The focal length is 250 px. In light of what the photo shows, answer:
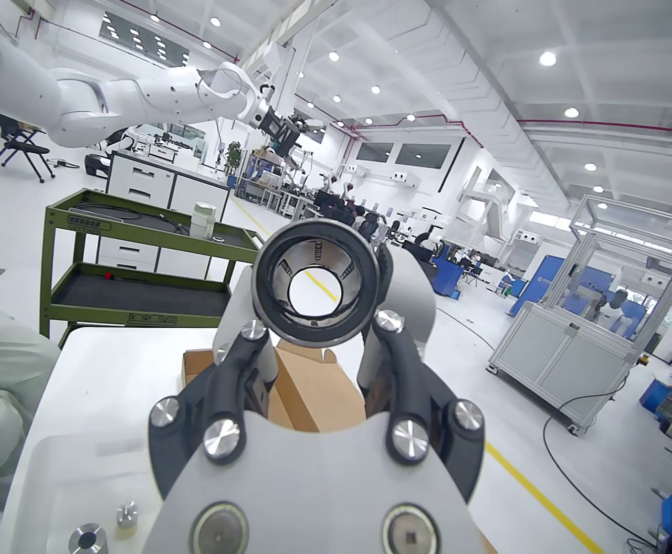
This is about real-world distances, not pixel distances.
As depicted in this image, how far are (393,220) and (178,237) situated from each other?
4193mm

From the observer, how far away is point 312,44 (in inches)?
195.57

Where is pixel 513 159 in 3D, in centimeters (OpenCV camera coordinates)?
(414.3, -242.5, 545.7)

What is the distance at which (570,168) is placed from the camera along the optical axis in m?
5.210

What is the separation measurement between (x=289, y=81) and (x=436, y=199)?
442.6 cm

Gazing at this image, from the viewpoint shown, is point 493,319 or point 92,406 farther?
point 493,319

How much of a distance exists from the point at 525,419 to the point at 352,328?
9.127ft

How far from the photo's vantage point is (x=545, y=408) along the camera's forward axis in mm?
2264

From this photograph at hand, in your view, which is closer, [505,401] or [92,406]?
[92,406]

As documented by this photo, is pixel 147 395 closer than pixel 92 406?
No

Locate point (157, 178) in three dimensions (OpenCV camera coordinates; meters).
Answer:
(-1.083, -0.556, 1.545)

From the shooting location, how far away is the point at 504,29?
117.22 inches

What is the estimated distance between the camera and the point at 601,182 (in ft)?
16.688

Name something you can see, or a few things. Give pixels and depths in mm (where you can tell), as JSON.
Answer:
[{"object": "wide metal sleeve", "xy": [315, 280], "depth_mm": 3217}, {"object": "green cart", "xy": [143, 247]}]

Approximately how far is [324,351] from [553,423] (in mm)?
2629

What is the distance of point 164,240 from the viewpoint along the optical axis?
0.814 meters

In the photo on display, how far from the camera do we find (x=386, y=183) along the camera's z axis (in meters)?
7.418

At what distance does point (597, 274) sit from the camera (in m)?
2.736
